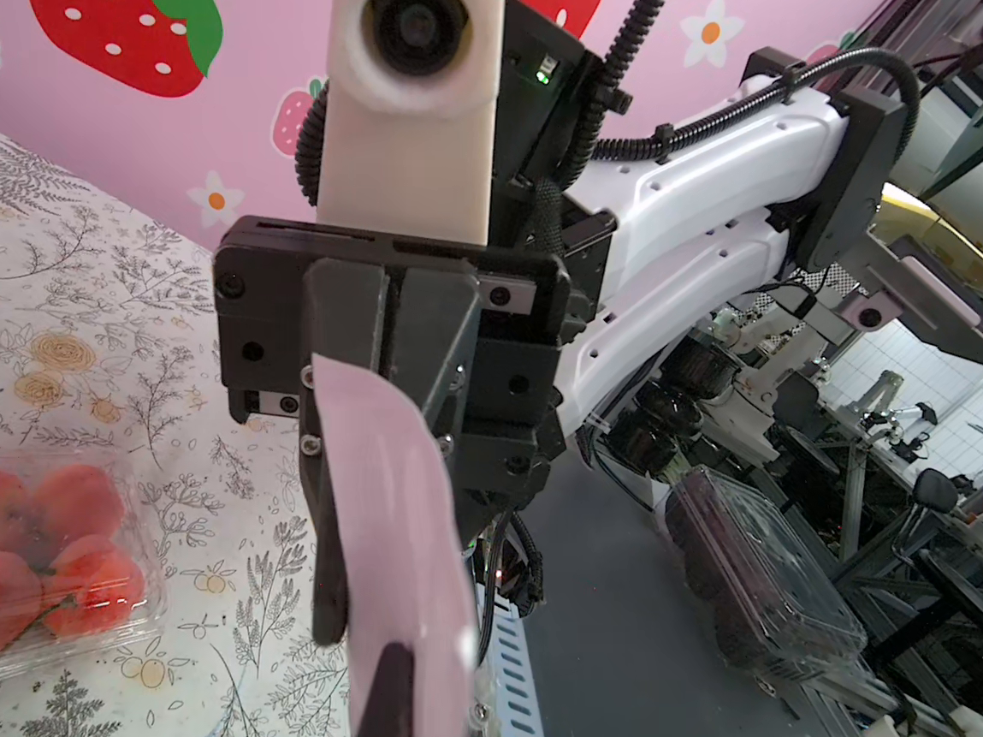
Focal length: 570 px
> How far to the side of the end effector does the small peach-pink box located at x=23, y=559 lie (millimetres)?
left: 163 mm
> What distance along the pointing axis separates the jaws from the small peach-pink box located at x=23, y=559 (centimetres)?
approximately 11.0 cm
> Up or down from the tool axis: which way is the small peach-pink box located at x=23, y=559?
down
